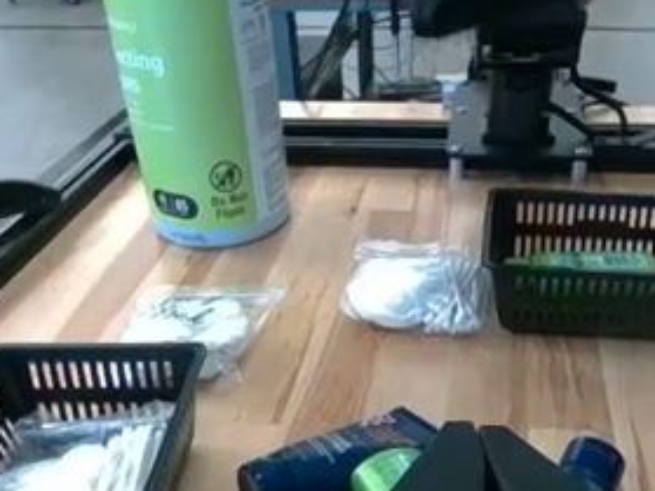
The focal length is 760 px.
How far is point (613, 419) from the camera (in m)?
0.410
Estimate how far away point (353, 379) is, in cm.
44.4
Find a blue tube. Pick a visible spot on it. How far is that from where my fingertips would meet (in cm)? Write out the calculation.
Where the fingertips would meet: pixel (474, 474), depth ≈ 11.0 cm
Blue tube: pixel (296, 478), depth ≈ 35.0 cm
Forward = object depth - fingertip depth = 35.0 - 11.0 = 24.0 cm
Right of the fingertips ≈ -5.9 cm
Down from the fingertips ≈ 4.4 cm
Straight-line distance = sqrt(forward^2 + right^2 + down^2) = sqrt(24.0^2 + (-5.9)^2 + 4.4^2) = 25.1 cm
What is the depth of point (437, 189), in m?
0.665
